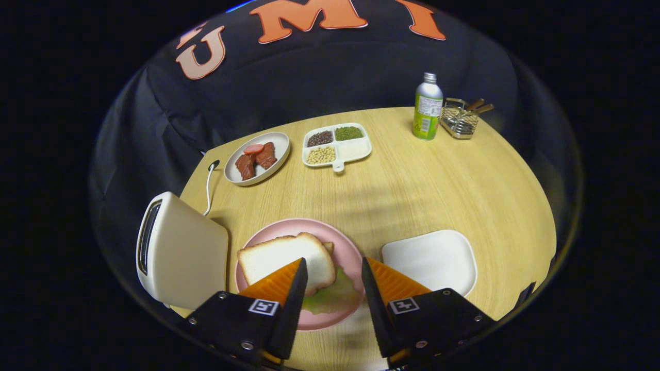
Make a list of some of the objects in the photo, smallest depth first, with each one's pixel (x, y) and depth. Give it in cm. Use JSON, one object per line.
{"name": "green lettuce leaf", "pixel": [342, 294], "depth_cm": 17.9}
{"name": "white bread slice", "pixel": [257, 261], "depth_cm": 19.0}
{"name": "white divided dish", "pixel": [438, 260], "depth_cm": 19.8}
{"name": "pink plate", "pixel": [345, 255], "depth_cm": 22.7}
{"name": "green bottle", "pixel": [429, 96], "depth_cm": 27.2}
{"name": "metal wire basket", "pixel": [461, 124], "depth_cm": 33.2}
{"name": "white divided dish", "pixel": [356, 149], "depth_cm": 38.0}
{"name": "brown meat piece", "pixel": [245, 163], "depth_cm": 39.3}
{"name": "brown meat piece", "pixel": [265, 158], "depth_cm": 40.5}
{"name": "white divided dish", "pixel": [281, 141], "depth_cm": 45.4}

